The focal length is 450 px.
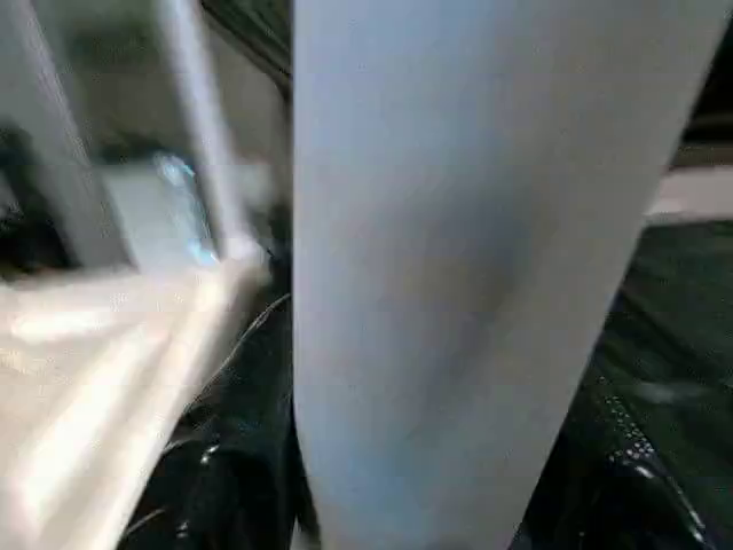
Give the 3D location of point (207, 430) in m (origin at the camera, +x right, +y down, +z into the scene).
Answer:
(-0.021, 0.020, 0.060)

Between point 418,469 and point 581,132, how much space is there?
5.0 cm

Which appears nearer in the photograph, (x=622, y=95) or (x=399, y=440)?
(x=622, y=95)

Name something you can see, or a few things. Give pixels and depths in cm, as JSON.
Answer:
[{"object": "held leg", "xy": [458, 264], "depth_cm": 5.2}]

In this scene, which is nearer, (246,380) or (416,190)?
(416,190)

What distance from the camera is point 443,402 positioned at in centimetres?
6.1

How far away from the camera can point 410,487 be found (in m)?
0.068

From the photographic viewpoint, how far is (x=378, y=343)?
2.31 inches

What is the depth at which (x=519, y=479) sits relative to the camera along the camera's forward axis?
69 mm

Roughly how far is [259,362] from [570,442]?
0.161 ft

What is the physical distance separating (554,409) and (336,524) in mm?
40

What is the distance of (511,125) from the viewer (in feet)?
0.149

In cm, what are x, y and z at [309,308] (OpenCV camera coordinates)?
(-0.8, 0.4, 6.4)

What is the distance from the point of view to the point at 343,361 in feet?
0.204

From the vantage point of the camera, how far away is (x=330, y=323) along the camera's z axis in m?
0.061

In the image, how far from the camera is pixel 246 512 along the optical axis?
0.063 m
